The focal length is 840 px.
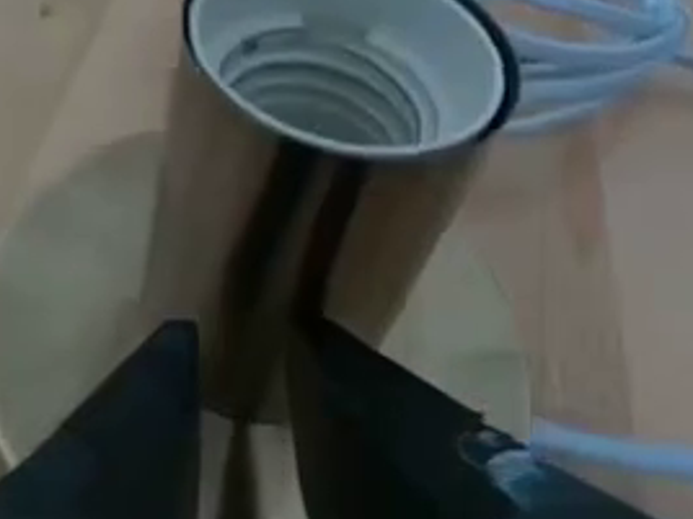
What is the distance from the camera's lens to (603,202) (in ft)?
0.703

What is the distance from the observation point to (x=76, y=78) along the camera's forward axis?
19.5 centimetres

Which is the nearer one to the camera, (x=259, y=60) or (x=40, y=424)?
(x=259, y=60)

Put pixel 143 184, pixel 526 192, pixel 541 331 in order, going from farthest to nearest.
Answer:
pixel 526 192 > pixel 541 331 > pixel 143 184

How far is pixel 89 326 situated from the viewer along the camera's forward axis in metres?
0.138

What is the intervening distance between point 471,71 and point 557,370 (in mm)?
92

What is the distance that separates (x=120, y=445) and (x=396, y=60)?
61 millimetres

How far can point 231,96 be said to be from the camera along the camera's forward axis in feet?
0.292

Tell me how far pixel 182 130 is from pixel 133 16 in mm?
133

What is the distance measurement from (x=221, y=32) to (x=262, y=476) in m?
0.062

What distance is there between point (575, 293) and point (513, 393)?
38 millimetres

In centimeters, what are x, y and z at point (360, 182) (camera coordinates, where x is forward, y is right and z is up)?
(9.0, 0.1, 0.8)

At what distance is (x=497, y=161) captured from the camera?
21.4 centimetres

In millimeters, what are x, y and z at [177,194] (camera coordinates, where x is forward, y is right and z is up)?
(103, -21, 8)

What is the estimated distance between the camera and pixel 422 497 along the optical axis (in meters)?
0.068

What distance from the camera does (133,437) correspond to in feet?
0.230

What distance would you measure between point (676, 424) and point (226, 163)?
0.399 feet

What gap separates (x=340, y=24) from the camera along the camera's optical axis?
0.350 feet

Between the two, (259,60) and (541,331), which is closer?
(259,60)

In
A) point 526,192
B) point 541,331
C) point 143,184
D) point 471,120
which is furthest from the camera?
point 526,192

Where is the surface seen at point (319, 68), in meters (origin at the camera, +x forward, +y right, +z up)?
(0.106, -0.004, 0.024)

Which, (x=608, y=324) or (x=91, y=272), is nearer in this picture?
(x=91, y=272)

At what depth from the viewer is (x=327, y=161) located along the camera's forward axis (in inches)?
3.48
